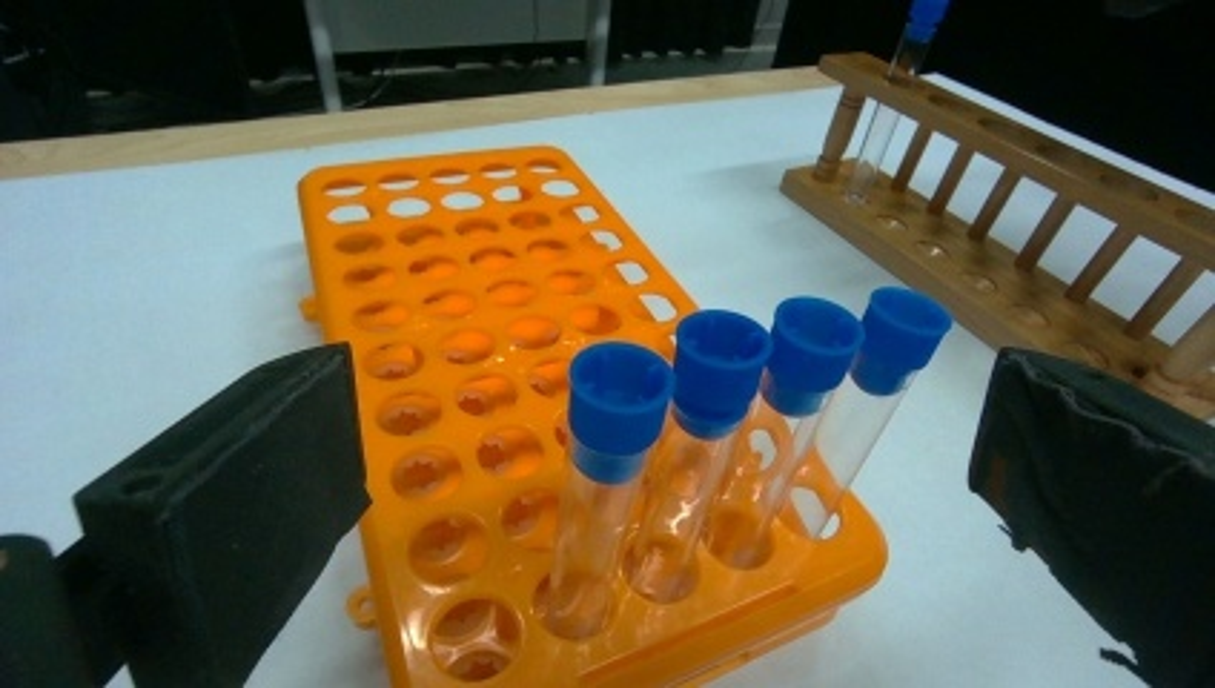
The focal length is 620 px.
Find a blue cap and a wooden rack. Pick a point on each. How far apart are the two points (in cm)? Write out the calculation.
Blue cap: pixel (815, 328), depth ≈ 11.6 cm
Wooden rack: pixel (1030, 311), depth ≈ 30.8 cm
Difference in the image plane ≈ 17.2 cm
Depth difference = 30.8 - 11.6 = 19.2 cm
Distance = √(difference in the image plane² + depth difference²) = √(17.2² + 19.2²) = 25.8 cm
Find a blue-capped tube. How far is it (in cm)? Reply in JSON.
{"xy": [623, 379], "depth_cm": 9.9}
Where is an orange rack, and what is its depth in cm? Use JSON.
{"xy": [482, 265], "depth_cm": 23.6}
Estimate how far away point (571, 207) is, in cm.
27.1
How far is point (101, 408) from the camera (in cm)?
22.4
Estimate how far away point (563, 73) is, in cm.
222.7
